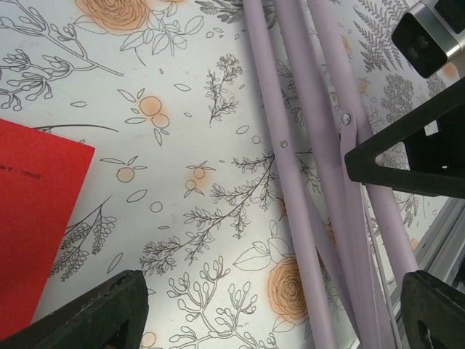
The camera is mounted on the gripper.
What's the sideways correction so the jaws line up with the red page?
left: 109 millimetres

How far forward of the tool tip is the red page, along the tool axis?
50 millimetres

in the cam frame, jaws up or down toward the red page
up

